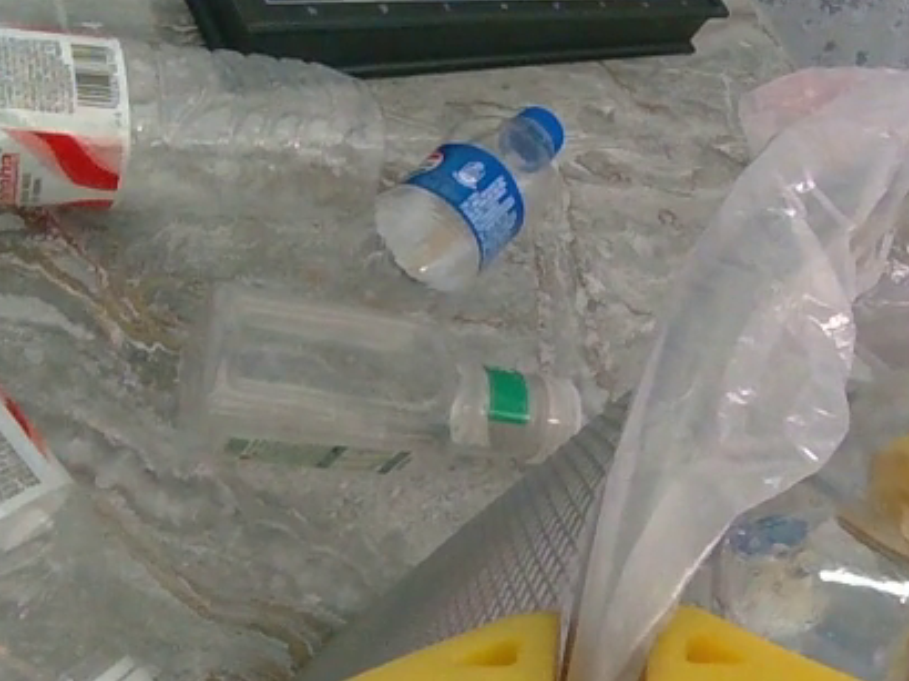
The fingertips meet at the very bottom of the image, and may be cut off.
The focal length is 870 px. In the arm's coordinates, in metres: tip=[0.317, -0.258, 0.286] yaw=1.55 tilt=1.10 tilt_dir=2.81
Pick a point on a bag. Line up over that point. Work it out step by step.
Bag: at (903, 220)
Spot straight below the gripper: (592, 659)
Offset right in the picture ≈ 0.060 m
Offset up in the picture ≈ 0.080 m
Picture right, in the arm's axes = (cos(yaw), sin(yaw)) = (cos(1.55), sin(1.55)) = (0.021, 1.000)
Picture up, in the arm's axes = (-sin(yaw), cos(yaw)) = (-1.000, 0.021)
Move = offset right * picture right + offset up * picture up = 0.060 * (0.021, 1.000) + 0.080 * (-1.000, 0.021) = (-0.079, 0.062) m
Target = tip + move = (0.317, -0.258) + (-0.079, 0.062) = (0.238, -0.196) m
Distance to move = sqrt((-0.079)^2 + 0.062^2) = 0.100 m
Lined up to begin with (within 0.02 m)? 0.100 >= 0.02, so no
